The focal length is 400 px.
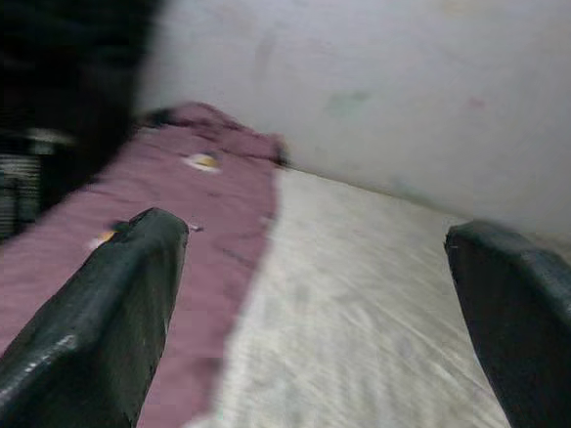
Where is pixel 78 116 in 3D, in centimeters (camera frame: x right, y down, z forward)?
(-52.6, -24.8, 101.1)

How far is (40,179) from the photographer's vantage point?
109.2cm

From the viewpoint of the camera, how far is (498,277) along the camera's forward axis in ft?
0.261

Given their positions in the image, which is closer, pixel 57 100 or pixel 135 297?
pixel 135 297

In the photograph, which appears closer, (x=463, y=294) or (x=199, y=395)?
(x=463, y=294)

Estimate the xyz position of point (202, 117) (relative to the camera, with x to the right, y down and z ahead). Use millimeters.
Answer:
(-263, -307, 1267)

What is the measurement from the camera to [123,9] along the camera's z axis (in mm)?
913

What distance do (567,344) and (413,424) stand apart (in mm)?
586

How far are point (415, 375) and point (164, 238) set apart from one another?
0.662 meters

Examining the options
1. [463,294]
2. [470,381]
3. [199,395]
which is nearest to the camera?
[463,294]

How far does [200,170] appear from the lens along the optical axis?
1.041 metres

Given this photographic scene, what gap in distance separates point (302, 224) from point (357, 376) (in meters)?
0.471

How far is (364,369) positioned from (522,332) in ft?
1.982

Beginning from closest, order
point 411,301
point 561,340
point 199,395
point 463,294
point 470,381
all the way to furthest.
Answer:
point 561,340
point 463,294
point 199,395
point 470,381
point 411,301

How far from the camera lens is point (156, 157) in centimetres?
104.1

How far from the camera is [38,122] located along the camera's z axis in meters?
1.009

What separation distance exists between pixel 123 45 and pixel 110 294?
1056 millimetres

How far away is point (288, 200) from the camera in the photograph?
1.123 metres

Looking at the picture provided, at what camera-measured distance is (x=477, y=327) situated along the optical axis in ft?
0.291

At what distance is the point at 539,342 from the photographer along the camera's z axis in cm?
6.7

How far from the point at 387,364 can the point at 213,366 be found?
0.962 ft

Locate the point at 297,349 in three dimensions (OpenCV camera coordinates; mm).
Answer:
(19, 213, 629)
